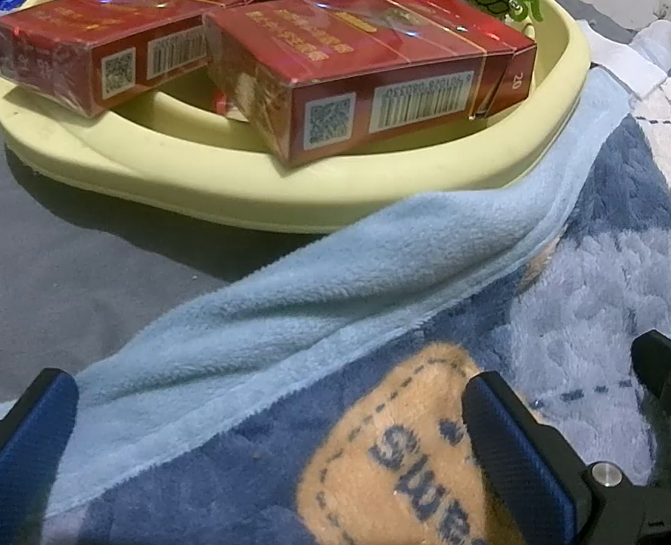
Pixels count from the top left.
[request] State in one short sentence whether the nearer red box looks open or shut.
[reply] The nearer red box is shut.
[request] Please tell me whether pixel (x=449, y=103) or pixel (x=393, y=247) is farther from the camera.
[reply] Pixel (x=449, y=103).
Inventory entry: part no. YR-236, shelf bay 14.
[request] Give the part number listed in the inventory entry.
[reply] YR-236
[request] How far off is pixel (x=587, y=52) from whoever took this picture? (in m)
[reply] 0.185 meters.
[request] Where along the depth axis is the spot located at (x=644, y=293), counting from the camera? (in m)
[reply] 0.134 meters.
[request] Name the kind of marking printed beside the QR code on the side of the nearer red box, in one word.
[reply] Barcode
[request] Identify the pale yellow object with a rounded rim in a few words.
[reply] A plastic tray or basin
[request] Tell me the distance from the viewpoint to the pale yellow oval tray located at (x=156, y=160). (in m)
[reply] 0.102 meters.
